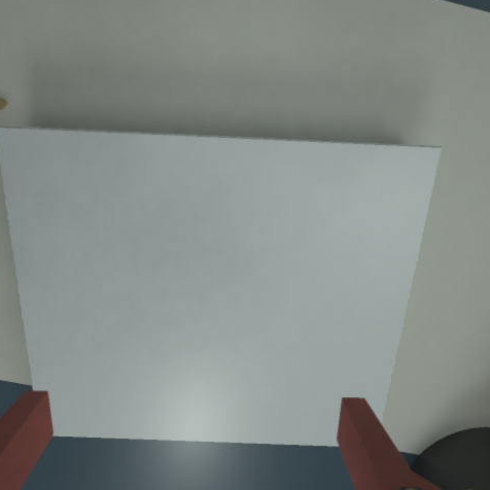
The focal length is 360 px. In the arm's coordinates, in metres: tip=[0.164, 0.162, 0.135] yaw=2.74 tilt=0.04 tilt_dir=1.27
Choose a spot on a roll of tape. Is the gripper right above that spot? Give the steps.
Roll of tape: at (475, 466)
Where the gripper would land: (207, 310)
Error right in the picture: about 0.190 m
Error up in the picture: about -0.122 m
Picture right, in the arm's axes = (cos(yaw), sin(yaw)) = (cos(2.74), sin(2.74)) = (-0.920, 0.391)
Picture up, in the arm's axes = (-sin(yaw), cos(yaw)) = (-0.391, -0.920)
Move = error right * picture right + error up * picture up = 0.190 * (-0.920, 0.391) + (-0.122) * (-0.391, -0.920) = (-0.127, 0.187) m
Goal = tip + move = (0.164, 0.162) + (-0.127, 0.187) = (0.037, 0.349) m
Distance to move = sqrt((-0.127)^2 + 0.187^2) = 0.226 m
Lined up (within 0.02 m)? 0.226 >= 0.02, so no
